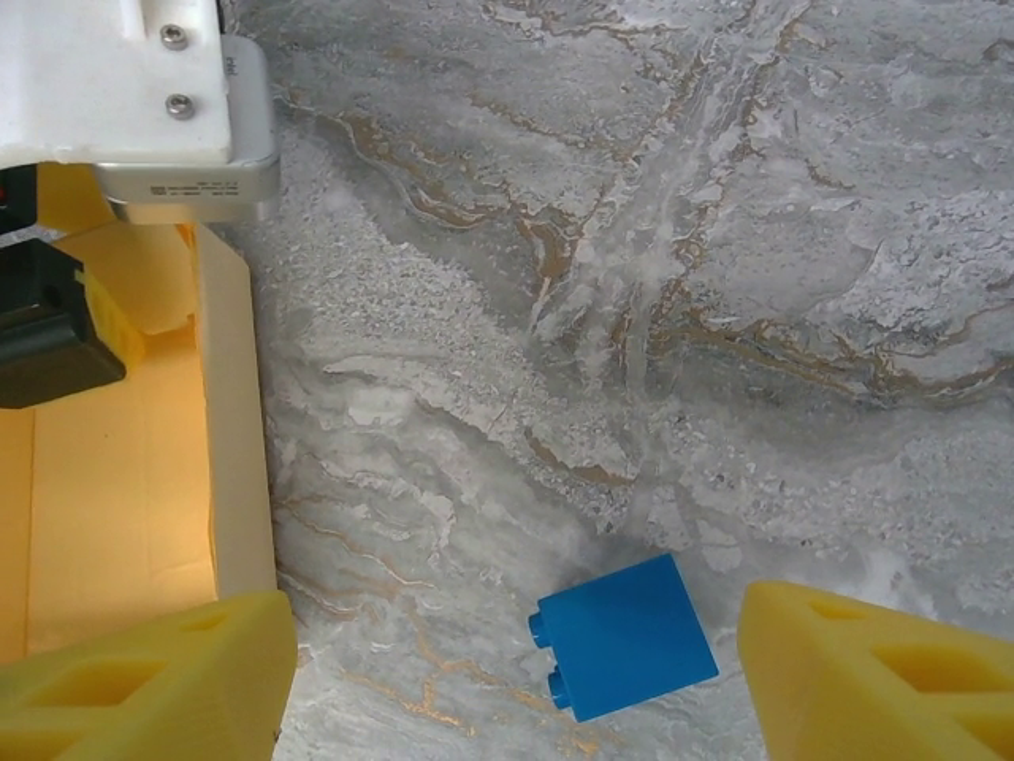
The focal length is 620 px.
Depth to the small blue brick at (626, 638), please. 6 in
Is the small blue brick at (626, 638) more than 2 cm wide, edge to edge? yes
